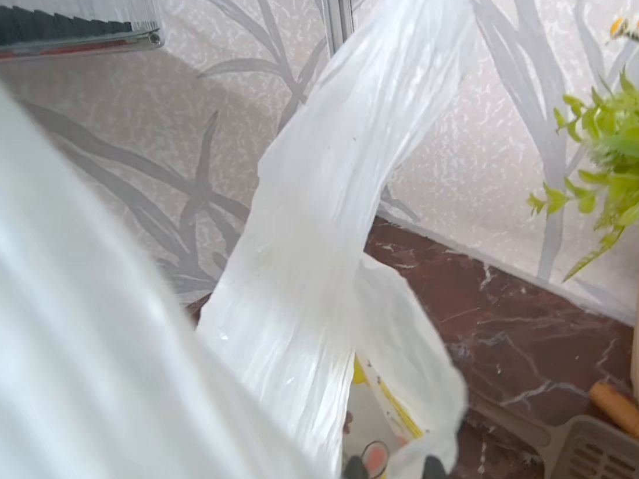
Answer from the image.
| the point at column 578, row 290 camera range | 0.477 meters. |
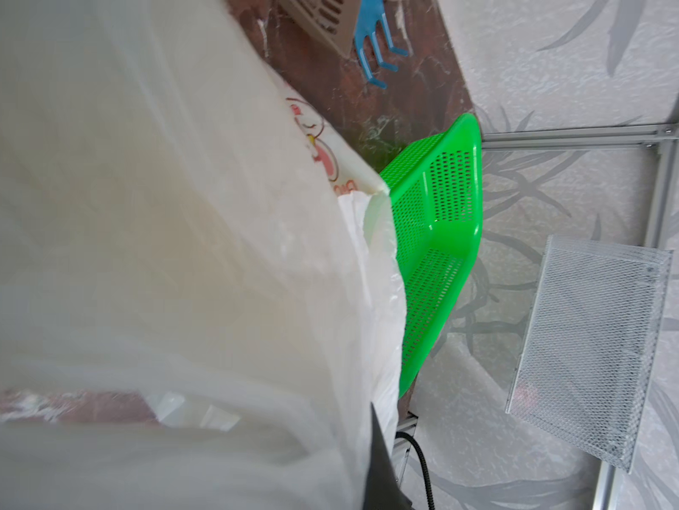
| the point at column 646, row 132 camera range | 0.567 meters. |
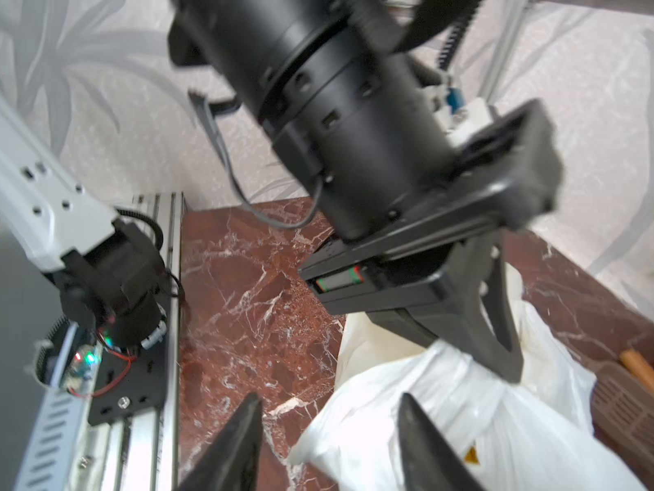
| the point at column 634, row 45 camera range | 0.448 meters. |
